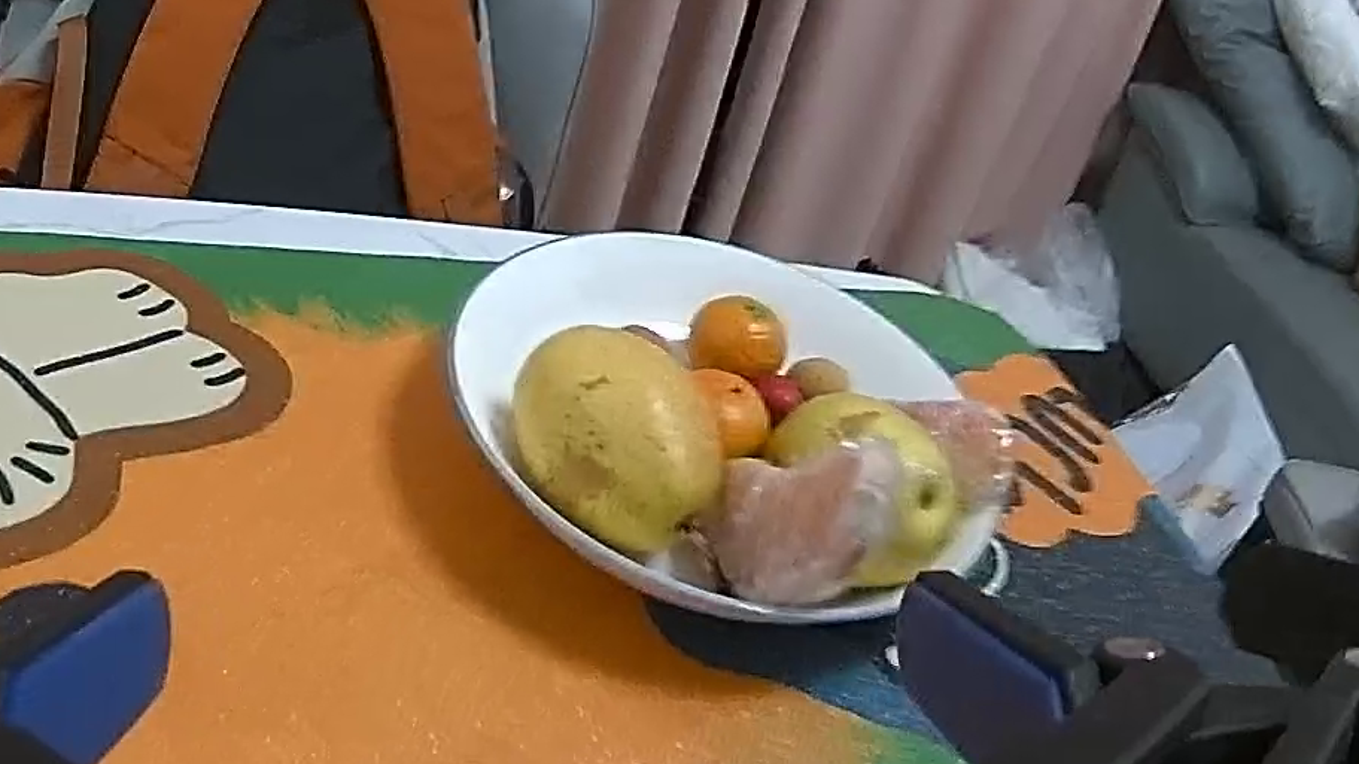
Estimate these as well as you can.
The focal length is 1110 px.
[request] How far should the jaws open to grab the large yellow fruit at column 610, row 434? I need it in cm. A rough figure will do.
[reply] I'd estimate 7 cm.
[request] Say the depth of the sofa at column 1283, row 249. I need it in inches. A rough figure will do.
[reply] Looks like 66 in.
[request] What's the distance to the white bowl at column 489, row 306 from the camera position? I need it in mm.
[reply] The depth is 400 mm.
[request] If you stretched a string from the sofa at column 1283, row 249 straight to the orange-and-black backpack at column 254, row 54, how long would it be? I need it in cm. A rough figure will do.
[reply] Roughly 183 cm in a straight line.
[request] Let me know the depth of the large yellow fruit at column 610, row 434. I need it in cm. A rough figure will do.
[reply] Its depth is about 33 cm.
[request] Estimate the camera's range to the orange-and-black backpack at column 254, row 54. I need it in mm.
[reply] Close to 678 mm.
